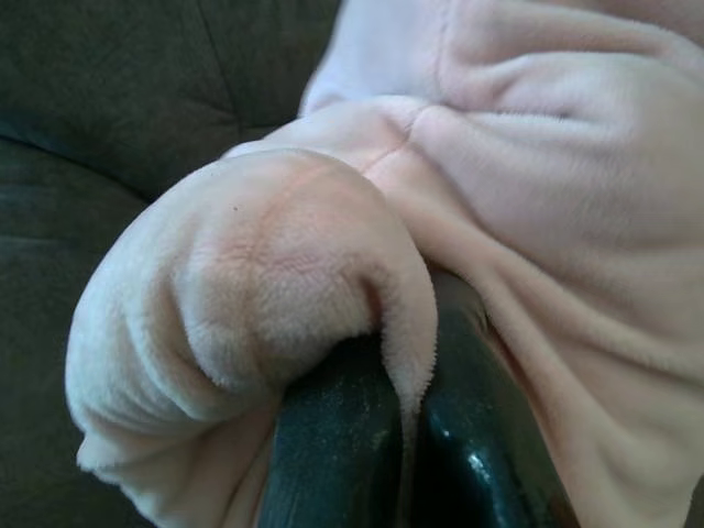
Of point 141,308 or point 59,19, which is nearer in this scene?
point 141,308

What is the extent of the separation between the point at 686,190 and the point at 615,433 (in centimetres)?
5.3

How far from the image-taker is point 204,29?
0.417 metres

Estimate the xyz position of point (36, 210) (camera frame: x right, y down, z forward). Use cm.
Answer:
(-27.1, -4.1, 37.3)

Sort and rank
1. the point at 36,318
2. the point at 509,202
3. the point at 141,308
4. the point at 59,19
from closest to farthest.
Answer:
1. the point at 141,308
2. the point at 509,202
3. the point at 36,318
4. the point at 59,19

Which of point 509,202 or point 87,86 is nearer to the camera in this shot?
point 509,202

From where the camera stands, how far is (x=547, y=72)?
3.22 inches

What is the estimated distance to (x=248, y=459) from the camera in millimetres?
104

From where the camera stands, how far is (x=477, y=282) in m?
0.088

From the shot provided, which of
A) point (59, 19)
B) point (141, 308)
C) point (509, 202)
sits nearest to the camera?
point (141, 308)

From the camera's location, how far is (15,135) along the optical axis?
0.401 meters

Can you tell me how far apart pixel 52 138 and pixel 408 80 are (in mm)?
423

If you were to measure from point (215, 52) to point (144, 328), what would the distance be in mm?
435

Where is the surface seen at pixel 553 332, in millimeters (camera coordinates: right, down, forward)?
(42, 15, 93)

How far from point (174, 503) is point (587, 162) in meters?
0.112

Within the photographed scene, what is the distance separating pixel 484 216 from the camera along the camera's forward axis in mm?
91

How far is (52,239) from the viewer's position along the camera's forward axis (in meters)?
0.361

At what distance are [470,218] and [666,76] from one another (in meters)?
0.040

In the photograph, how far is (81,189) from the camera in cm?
41.6

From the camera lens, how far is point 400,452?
0.058 meters

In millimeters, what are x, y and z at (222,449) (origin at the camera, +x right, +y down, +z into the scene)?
(-30, 44, 101)

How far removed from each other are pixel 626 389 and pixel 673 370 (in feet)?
0.035
